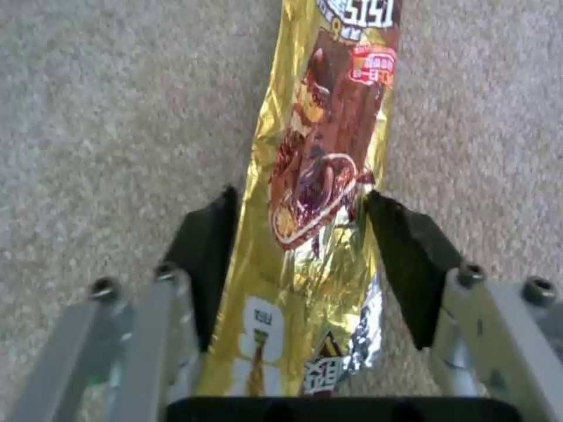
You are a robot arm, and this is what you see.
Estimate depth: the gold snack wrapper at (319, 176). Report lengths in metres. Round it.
~0.12 metres
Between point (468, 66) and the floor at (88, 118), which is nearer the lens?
the floor at (88, 118)
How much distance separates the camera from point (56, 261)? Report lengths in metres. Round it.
~0.10 metres
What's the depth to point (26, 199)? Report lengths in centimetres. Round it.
~11 centimetres
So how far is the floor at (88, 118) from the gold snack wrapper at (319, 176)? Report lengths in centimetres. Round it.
~10 centimetres
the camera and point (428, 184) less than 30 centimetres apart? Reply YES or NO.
YES
